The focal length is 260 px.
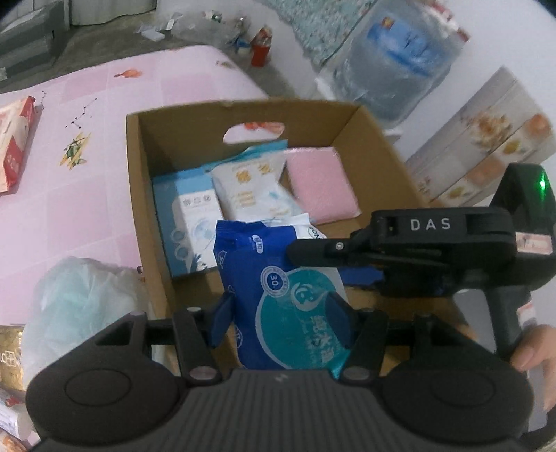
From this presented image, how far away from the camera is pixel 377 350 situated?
6.9cm

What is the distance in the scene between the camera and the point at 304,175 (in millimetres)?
331

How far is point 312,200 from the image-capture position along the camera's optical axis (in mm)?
320

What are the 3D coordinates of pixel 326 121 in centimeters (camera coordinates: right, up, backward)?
(6.4, 15.5, -32.4)

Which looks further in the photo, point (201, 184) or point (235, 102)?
point (201, 184)

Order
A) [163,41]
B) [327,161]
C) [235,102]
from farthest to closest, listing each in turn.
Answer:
[163,41], [327,161], [235,102]

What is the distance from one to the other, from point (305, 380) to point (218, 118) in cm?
26.3

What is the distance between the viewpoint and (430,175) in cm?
56.8

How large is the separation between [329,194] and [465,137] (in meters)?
0.410

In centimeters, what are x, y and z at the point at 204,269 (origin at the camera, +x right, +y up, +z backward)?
(-7.5, -3.4, -25.1)

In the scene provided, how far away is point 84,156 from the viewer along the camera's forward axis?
270 mm

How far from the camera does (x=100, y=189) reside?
263 mm

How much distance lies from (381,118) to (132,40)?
5.248 ft

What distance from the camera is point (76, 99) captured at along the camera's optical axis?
29.9 centimetres

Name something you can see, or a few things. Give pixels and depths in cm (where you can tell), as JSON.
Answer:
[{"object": "light blue pack", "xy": [188, 226], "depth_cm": 26.6}, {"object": "white pack", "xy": [250, 188], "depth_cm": 30.4}, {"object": "pink pack", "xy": [321, 184], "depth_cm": 33.4}, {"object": "water bottle", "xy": [393, 59]}, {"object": "open cardboard box", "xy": [351, 115], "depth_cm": 32.8}, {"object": "crumpled plastic bag", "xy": [76, 306], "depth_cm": 12.6}]

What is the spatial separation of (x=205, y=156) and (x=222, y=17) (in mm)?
1657

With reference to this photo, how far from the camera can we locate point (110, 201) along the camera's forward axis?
0.263 metres

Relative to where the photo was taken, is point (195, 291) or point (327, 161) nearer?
point (195, 291)
